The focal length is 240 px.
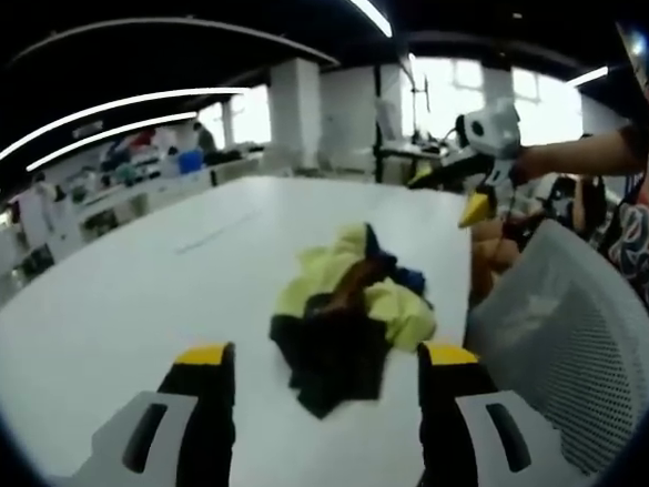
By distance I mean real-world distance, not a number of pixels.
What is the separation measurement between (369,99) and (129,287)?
16.375 feet

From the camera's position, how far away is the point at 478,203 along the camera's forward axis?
0.23 metres

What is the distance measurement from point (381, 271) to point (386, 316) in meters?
0.07

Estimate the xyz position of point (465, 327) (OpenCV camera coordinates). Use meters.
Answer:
(0.178, 0.106, 0.246)

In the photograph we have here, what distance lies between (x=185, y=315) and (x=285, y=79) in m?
4.84

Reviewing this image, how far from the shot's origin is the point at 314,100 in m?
4.11

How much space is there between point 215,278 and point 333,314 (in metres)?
0.26

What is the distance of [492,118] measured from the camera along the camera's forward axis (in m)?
0.22

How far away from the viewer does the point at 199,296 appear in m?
0.34

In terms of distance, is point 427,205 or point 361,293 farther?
point 427,205

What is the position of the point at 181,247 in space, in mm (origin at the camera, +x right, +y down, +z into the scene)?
(-352, 10, 505)

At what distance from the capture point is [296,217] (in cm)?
62.2

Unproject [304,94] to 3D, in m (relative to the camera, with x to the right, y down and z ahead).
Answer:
(-0.382, -2.851, 3.878)

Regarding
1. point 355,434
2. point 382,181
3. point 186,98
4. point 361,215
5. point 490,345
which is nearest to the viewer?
point 355,434

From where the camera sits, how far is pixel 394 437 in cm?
14.3

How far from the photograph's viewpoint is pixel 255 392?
7.63 inches

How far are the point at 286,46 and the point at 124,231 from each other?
166.03 inches

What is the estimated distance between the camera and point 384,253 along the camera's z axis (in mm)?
326

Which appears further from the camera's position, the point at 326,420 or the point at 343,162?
the point at 343,162

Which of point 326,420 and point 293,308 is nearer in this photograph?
point 326,420

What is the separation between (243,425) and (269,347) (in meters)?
0.10

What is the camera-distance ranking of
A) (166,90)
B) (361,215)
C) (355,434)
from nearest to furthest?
(355,434)
(361,215)
(166,90)

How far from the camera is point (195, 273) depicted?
0.40m
